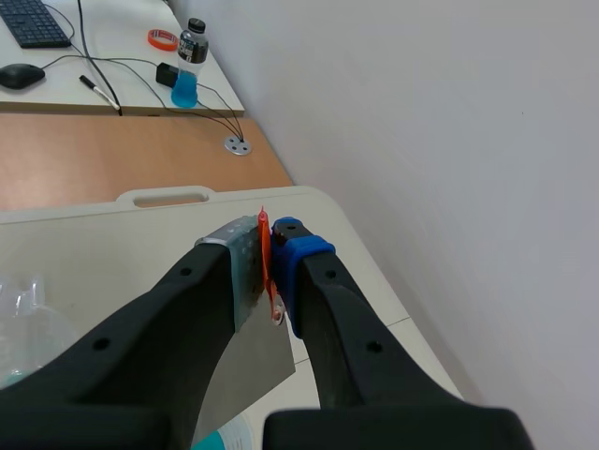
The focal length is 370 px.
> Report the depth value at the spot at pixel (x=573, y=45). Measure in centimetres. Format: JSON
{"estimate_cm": 44.8}
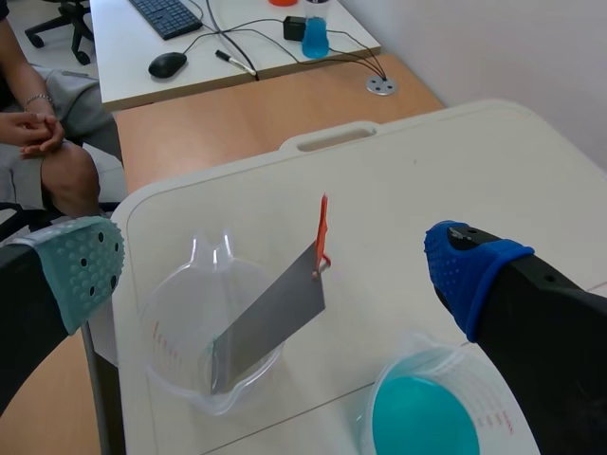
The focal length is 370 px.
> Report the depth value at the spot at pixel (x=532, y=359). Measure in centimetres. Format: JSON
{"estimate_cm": 7.6}
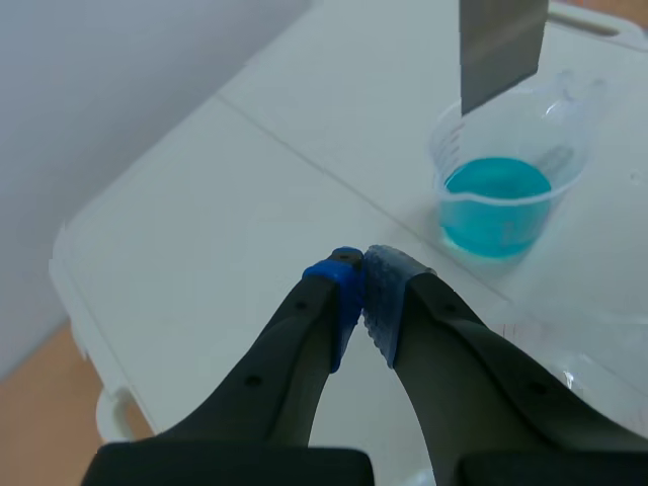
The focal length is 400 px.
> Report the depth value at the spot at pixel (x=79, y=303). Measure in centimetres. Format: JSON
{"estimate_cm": 38.3}
